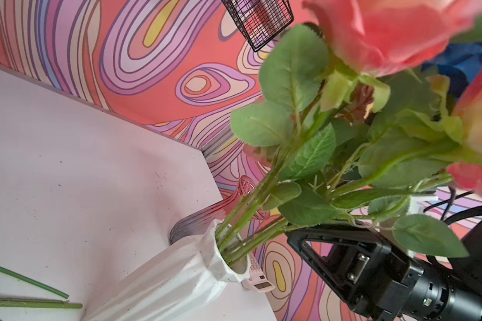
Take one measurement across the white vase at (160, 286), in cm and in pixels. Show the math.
Physical span ≈ 7.5 cm
Endpoints: (145, 263), (181, 318)
Apparent span = √((181 − 145)² + (318 − 263)²) = 66 px
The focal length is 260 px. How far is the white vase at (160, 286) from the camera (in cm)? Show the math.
Depth = focal length × physical span / apparent span = 260 × 7.5 / 66 = 29.5 cm
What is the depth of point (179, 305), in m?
0.291
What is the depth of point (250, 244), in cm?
26.6
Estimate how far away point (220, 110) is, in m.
0.905
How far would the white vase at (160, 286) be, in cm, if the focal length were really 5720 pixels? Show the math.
Depth = focal length × physical span / apparent span = 5720 × 7.5 / 66 = 650.0 cm
